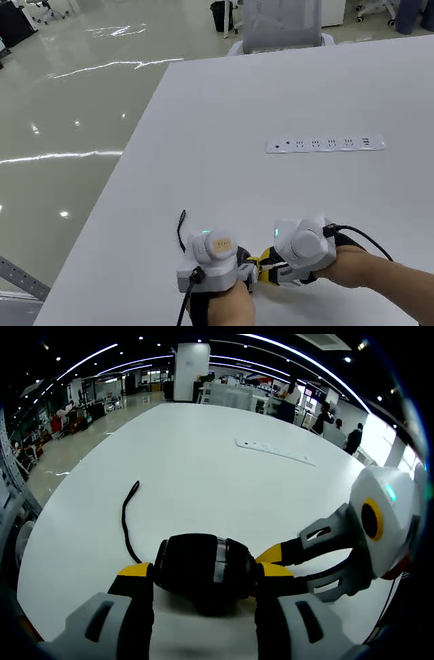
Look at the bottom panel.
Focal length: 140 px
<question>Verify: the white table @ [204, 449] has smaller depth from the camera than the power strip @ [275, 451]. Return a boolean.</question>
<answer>True</answer>
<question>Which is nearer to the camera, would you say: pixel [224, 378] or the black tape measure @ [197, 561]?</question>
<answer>Going with the black tape measure @ [197, 561].</answer>
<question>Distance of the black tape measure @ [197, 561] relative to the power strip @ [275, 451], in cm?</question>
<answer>I'd say 41.1 centimeters.</answer>
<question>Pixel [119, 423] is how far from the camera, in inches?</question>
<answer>Roughly 92.8 inches.</answer>
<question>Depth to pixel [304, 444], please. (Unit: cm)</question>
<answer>Depth: 52.7 centimeters.</answer>
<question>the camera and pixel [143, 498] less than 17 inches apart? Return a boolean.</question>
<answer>True</answer>
